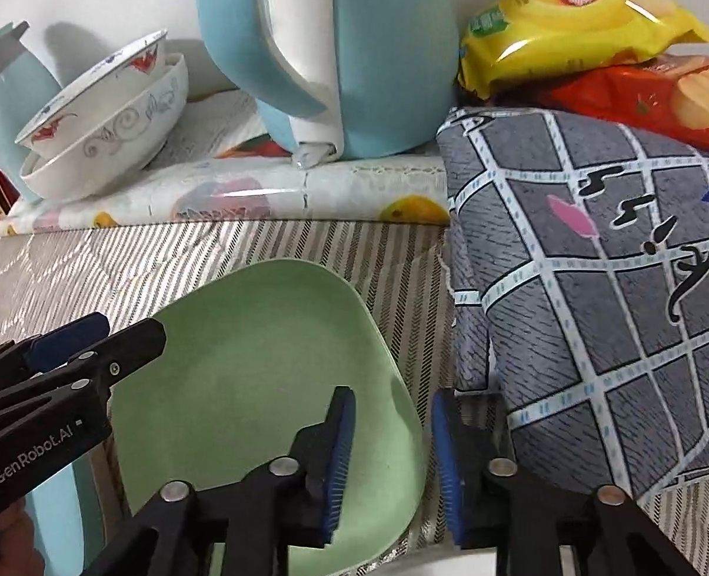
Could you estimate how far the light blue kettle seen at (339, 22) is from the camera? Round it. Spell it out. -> Fifteen centimetres.
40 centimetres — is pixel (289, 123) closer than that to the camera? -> Yes.
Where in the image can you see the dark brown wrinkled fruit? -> No dark brown wrinkled fruit visible.
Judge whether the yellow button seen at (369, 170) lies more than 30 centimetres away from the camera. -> Not found.
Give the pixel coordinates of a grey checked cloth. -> (651, 287)
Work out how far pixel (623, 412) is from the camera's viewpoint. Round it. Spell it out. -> Eight centimetres.
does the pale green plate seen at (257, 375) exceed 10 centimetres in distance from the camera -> Yes.
